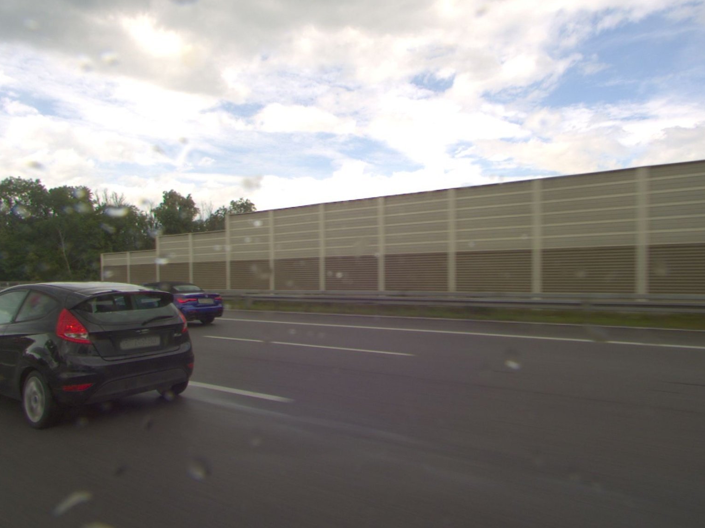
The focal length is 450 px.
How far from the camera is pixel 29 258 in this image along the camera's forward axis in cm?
6352

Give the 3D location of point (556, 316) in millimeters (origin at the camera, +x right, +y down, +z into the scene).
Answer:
(8373, 2053, 18379)

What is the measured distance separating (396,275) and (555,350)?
14904 mm

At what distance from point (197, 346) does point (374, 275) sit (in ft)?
68.3

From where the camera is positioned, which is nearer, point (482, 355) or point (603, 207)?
point (482, 355)

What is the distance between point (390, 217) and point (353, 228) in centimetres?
242

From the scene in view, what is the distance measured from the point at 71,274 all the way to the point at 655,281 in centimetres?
6930

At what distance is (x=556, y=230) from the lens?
64.8 feet

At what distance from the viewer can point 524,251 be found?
20.3 meters

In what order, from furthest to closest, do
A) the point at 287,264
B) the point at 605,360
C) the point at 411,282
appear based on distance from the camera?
1. the point at 287,264
2. the point at 411,282
3. the point at 605,360

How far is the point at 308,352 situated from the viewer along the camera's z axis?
30.4 ft

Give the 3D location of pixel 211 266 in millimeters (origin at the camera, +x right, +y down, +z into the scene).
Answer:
(-9878, 156, 32079)

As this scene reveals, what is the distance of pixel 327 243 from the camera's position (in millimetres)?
26629

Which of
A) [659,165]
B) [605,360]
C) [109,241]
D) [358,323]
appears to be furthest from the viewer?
[109,241]

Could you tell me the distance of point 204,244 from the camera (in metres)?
32.8

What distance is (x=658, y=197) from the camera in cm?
1769

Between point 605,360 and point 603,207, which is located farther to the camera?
point 603,207

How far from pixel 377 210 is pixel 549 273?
9420 millimetres

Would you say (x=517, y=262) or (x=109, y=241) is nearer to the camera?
(x=517, y=262)

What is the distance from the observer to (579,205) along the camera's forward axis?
63.1 feet

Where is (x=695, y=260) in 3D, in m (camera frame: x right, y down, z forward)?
(12.97, -0.12, 16.86)

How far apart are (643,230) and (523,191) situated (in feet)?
16.5

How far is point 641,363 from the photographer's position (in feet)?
25.5
